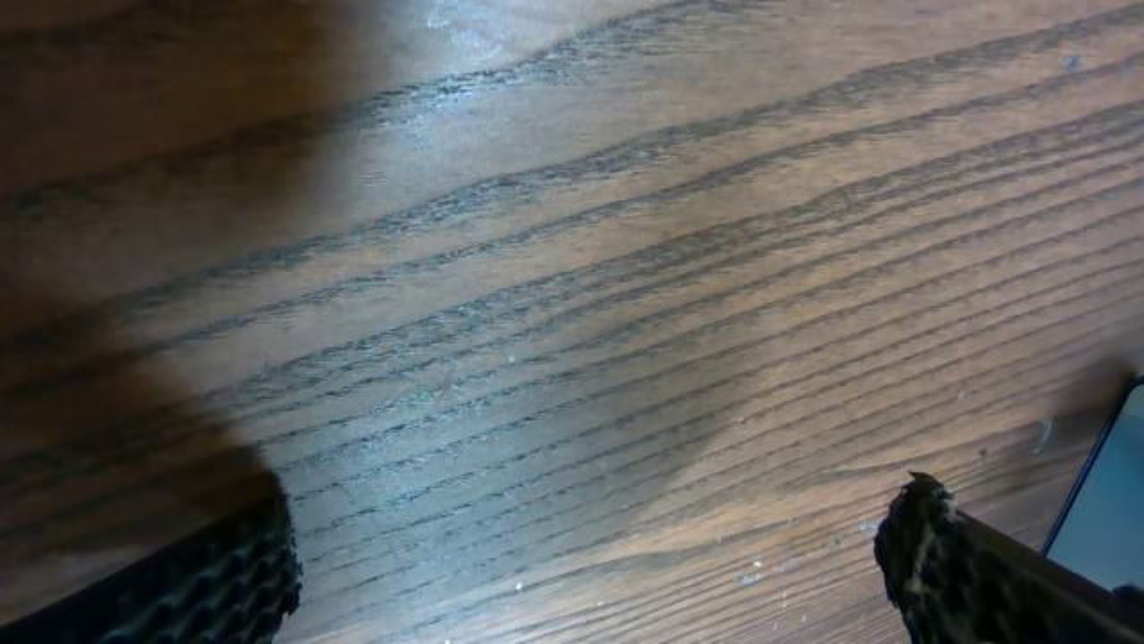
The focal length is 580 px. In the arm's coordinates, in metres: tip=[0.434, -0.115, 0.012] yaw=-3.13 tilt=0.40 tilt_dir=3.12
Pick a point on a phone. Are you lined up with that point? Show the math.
Phone: at (1094, 544)
Going straight down, the gripper lands at: (529, 456)
Gap right in the image ≈ 0.233 m
Gap up in the image ≈ -0.109 m
Image right, in the arm's axes = (cos(yaw), sin(yaw)) = (cos(-3.13), sin(-3.13)) = (-1.000, -0.012)
Image up, in the arm's axes = (-sin(yaw), cos(yaw)) = (0.012, -1.000)
Move = gap right * image right + gap up * image up = 0.233 * (-1.000, -0.012) + (-0.109) * (0.012, -1.000) = (-0.234, 0.106) m
Goal = tip + move = (0.434, -0.115) + (-0.234, 0.106) = (0.200, -0.009) m
Distance to move = sqrt((-0.234)^2 + 0.106^2) = 0.257 m
Lined up (within 0.02 m)? 0.257 >= 0.02, so no
